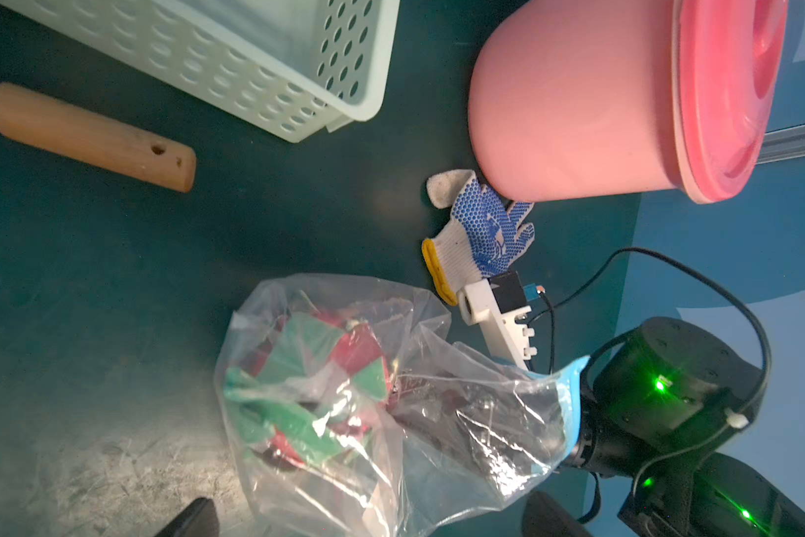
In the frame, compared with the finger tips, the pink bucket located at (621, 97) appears higher.
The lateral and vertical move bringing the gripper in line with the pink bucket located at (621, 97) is 16.5 cm to the right and 10.5 cm up.
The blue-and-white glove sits 28.6 cm from the gripper's fingertips.
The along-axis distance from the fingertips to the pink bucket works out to 18.8 cm.
